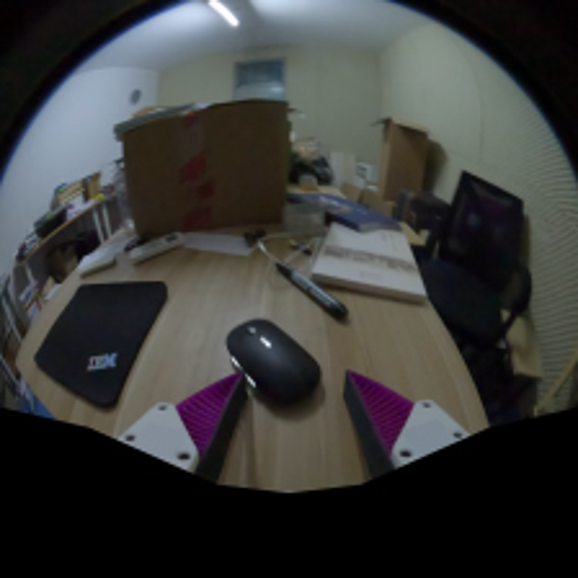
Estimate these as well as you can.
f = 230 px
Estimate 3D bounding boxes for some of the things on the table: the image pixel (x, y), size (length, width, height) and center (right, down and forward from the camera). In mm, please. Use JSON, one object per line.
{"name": "black computer mouse", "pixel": [279, 367], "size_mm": [89, 50, 32], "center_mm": [-16, 68, 197]}

